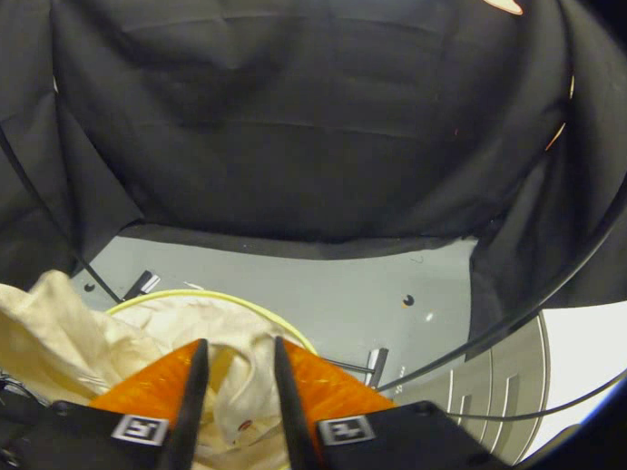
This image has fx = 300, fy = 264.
| the spot at pixel (x=257, y=256) range from camera | 91.4 cm |
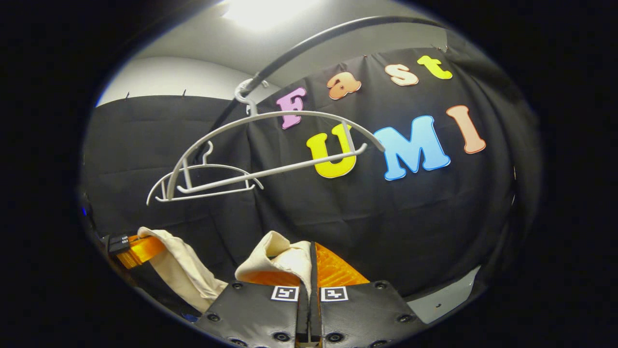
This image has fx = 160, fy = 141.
| the spot at pixel (x=197, y=136) range from camera | 92.9 cm |
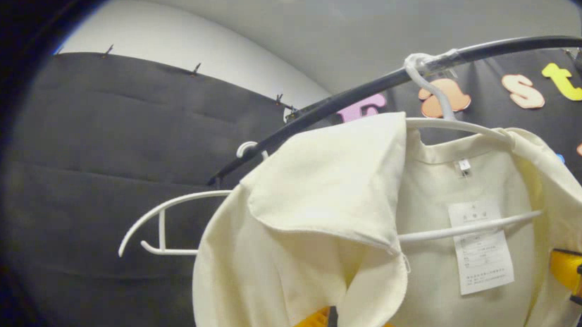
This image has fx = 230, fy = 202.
| the spot at pixel (x=197, y=139) range from camera | 96.9 cm |
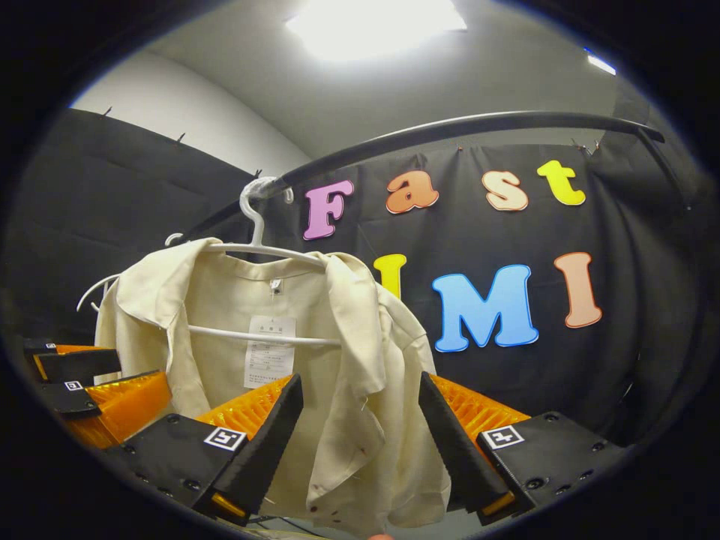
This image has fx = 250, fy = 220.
| the spot at pixel (x=414, y=406) range from camera | 20.4 cm |
